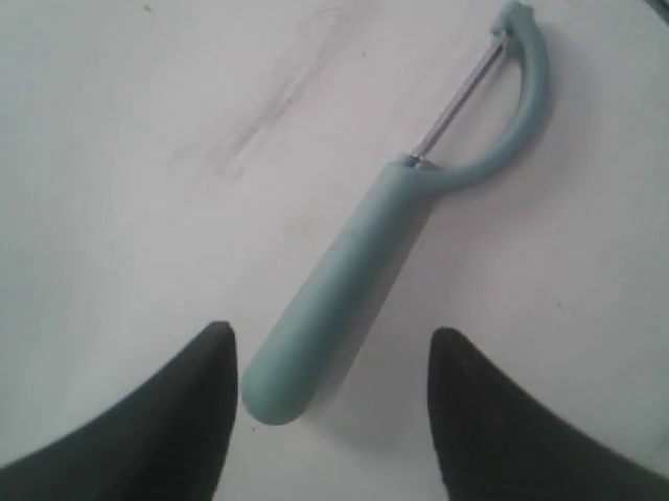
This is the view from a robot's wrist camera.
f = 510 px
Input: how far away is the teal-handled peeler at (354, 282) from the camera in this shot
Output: 17 centimeters, roughly.
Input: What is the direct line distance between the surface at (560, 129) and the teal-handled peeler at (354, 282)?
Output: 9 centimeters
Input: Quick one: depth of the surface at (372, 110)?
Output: Its depth is about 18 centimeters.
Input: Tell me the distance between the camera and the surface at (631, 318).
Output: Looks like 17 centimeters.
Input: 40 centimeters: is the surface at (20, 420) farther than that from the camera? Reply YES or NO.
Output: NO.
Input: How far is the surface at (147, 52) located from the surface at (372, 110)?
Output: 9 centimeters
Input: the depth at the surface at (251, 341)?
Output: Close to 19 centimeters.
